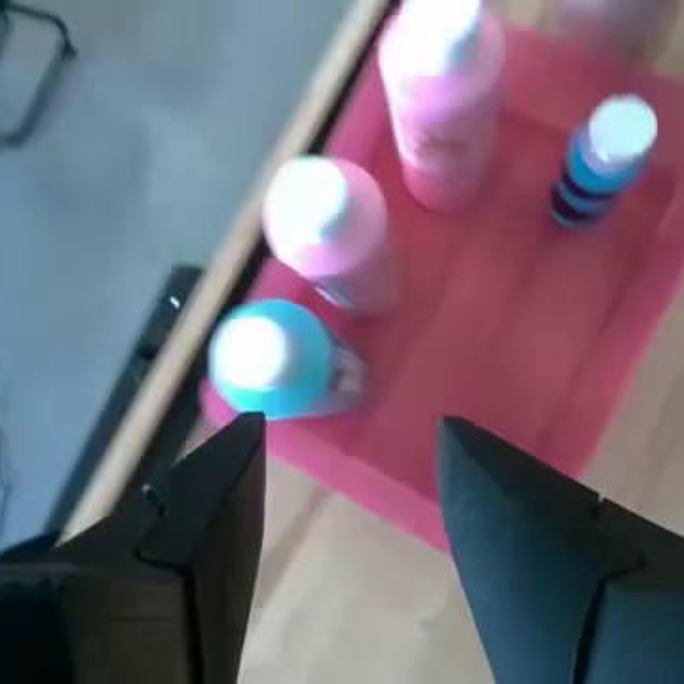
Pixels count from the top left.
How far to go forward till I'm level with the tiny blue bottle at column 603, row 162?
[A] 32.4 centimetres
[B] 10.3 centimetres
[C] 5.8 centimetres
[D] 18.2 centimetres
D
gripper to the tiny blue bottle at column 603, row 162: go left or go right?
[A] left
[B] right
B
Looking at the gripper, is the teal bottle at column 276, row 361 off to its left or its right?
[A] right
[B] left
B
What's the remaining forward stroke to the teal bottle at column 276, row 361?
[A] 5.4 centimetres
[B] 11.1 centimetres
[C] 45.9 centimetres
[D] 22.5 centimetres
B
I want to point straight at the tiny blue bottle at column 603, row 162. In my camera view, up or down?
[A] up
[B] down
A
